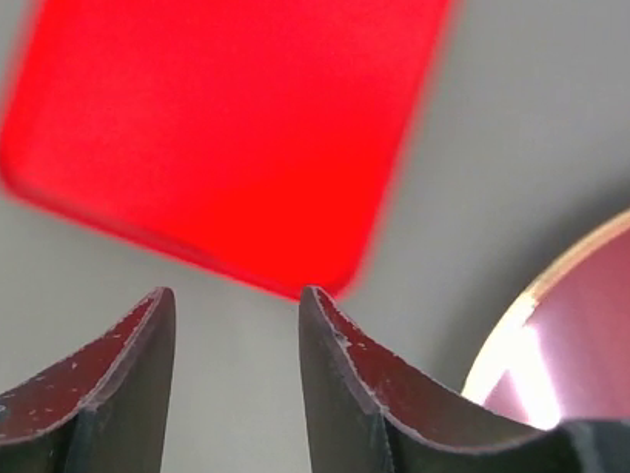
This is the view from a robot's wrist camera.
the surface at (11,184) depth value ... 0.272 metres
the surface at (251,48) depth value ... 0.276 metres
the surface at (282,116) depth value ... 0.276 metres
